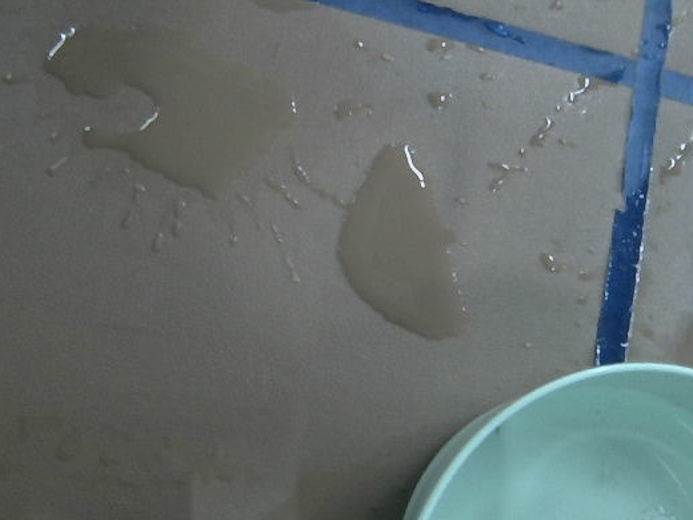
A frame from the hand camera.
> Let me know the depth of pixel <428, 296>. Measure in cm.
That's 18.4 centimetres.
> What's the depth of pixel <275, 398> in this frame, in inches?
The camera is 6.9 inches from pixel <275, 398>.
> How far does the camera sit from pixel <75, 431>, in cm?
Maybe 16.6 centimetres.
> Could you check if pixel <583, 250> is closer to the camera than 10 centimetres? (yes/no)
No.
